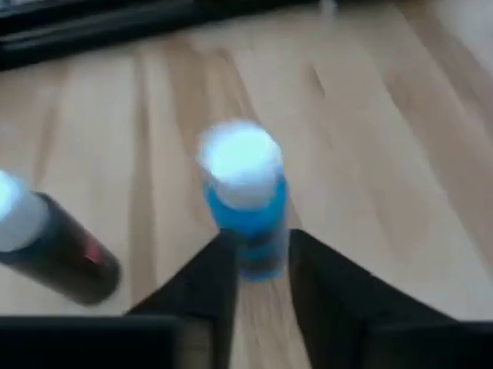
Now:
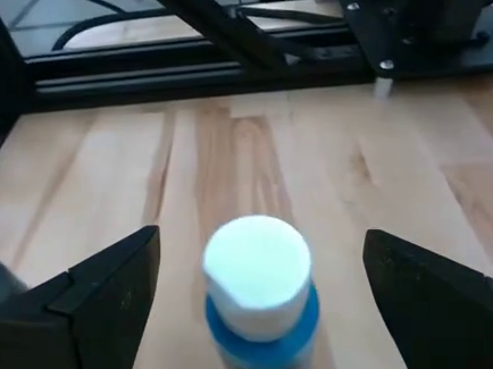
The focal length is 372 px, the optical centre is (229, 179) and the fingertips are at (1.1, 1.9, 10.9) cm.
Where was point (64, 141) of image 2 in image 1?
[41, 95]
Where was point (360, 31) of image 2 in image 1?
out of view
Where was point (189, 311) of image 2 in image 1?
[190, 218]
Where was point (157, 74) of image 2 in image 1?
[117, 17]
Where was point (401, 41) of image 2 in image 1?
out of view
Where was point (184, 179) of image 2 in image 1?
[165, 113]
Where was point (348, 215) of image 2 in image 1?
[307, 123]
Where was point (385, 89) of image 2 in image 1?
[330, 8]
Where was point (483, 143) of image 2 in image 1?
[414, 50]
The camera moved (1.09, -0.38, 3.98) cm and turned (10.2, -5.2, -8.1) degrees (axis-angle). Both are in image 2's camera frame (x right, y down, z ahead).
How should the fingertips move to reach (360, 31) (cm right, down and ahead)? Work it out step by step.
In image 1: out of view, so can't triangulate
Depth ≈ 31.2 cm
Right of the camera ≈ 11.1 cm
Down from the camera ≈ -12.6 cm
From the fingertips = (right, down, depth) - fingertips = (11.1, -12.6, 31.2) - (1.1, 1.9, 10.9) = (10.0, -14.5, 20.3) cm
Would the fingertips close on that exact spot? no
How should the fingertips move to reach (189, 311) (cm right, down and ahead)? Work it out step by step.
In image 1: (190, 218)
Lens distortion: small
Without the rotation = (190, 218) rotated by (-10.2, 5.2, 8.1) degrees = (213, 283)
Parallax in y = 283 - 311 = -28 px
Pixels from centre = 283 - 179 = 104 px
Depth = (focal length × move down - pixels from centre × move ahead) / parallax = (372 × (-0.38) - 104 × 3.98) / (-28) = (-141.36 - 413.92) / (-28) = -555.28 / (-28) = 19.8 cm
Right of the camera = (x - centre x) × depth / focal length = (189 - 229) × 19.8 / 372 = -2.1 cm
Down from the camera = (y - centre y) × depth / focal length = (311 - 179) × 19.8 / 372 = 7.0 cm
From the fingertips = (right, down, depth) - fingertips = (-2.1, 7.0, 19.8) - (1.1, 1.9, 10.9) = (-3.2, 5.1, 8.9) cm
Would the fingertips close on that exact spot? no
